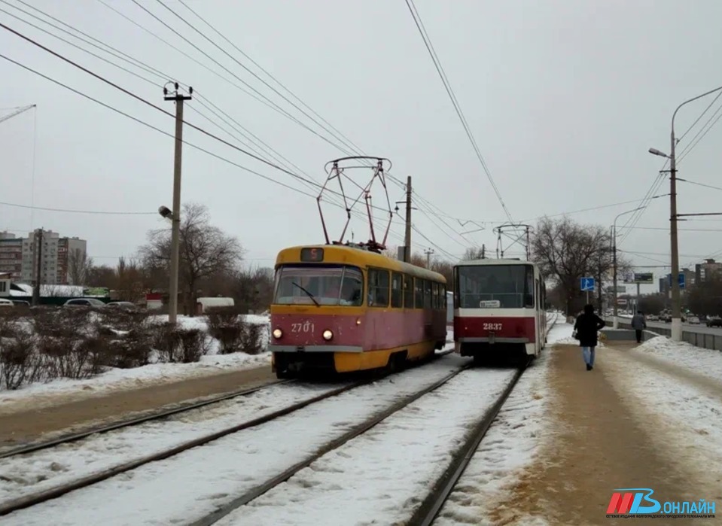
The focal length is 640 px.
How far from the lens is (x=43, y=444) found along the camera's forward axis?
7367 mm

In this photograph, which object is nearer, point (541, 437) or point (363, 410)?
point (541, 437)

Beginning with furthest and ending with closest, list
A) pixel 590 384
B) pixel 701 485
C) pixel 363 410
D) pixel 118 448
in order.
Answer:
pixel 590 384 > pixel 363 410 > pixel 118 448 > pixel 701 485

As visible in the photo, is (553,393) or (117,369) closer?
(553,393)

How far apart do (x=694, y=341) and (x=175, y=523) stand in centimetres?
2570

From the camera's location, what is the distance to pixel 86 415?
9.64m

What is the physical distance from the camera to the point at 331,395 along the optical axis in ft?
39.1

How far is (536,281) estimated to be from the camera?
1823cm

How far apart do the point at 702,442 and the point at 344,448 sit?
4305 mm

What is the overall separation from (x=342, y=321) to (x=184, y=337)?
6.19m

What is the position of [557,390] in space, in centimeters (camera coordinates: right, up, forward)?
(385, -249, 1251)

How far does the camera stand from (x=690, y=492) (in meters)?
5.68

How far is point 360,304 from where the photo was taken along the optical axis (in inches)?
522

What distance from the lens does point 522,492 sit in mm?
5672

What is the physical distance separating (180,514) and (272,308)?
8.30 meters

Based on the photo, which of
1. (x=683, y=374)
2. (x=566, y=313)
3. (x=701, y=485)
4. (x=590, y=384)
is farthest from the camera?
(x=566, y=313)

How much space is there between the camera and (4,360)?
1203cm

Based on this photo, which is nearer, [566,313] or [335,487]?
[335,487]

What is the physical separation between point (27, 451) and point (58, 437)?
0.87 metres

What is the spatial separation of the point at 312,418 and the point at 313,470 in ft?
10.2

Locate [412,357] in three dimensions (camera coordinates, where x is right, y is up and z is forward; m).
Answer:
(1.42, -2.58, 17.50)

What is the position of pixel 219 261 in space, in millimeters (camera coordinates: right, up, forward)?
(-16571, 169, 74823)

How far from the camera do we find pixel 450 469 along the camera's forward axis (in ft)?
21.7
